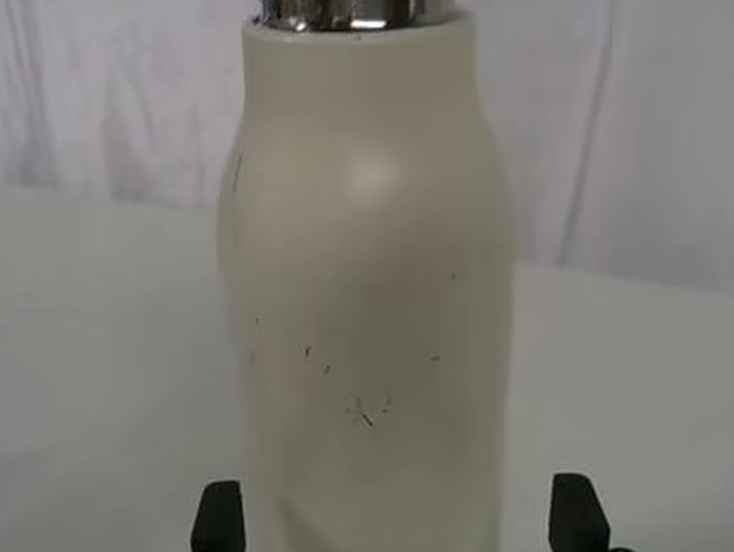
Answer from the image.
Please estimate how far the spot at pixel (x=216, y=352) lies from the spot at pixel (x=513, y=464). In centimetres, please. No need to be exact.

19

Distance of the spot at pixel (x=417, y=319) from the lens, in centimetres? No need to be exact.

16

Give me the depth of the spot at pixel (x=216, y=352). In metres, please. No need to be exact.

0.45

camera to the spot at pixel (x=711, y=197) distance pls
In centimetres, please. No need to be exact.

51

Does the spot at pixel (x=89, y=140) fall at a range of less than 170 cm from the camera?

Yes.

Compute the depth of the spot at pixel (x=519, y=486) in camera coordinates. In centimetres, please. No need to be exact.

34

